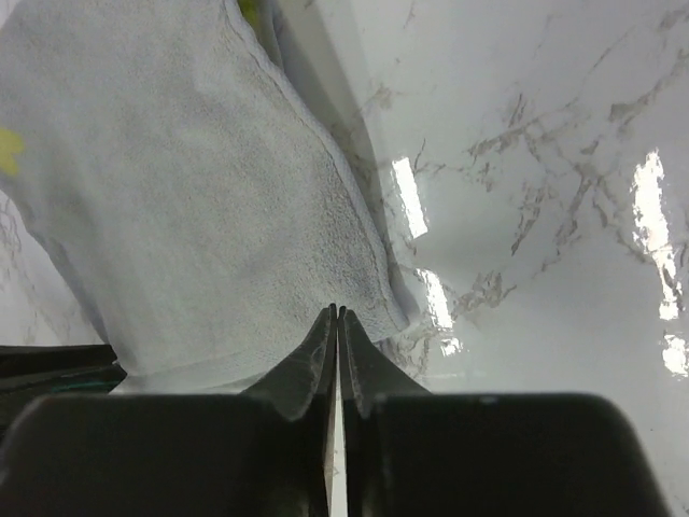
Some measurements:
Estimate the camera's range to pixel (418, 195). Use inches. 6.4
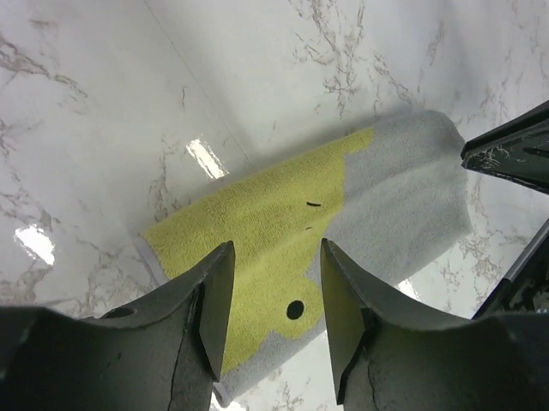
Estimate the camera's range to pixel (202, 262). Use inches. 4.6
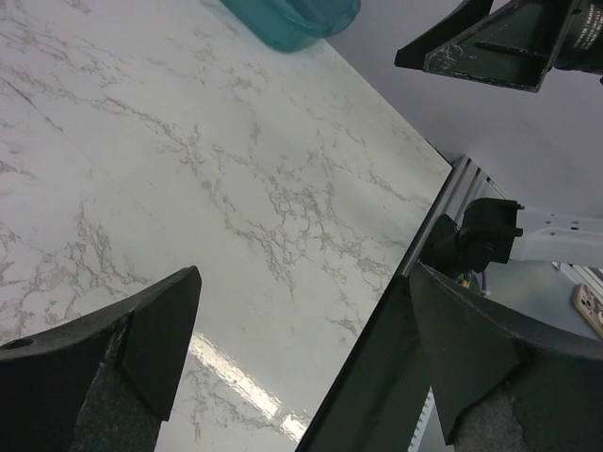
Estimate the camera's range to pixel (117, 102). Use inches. 18.2
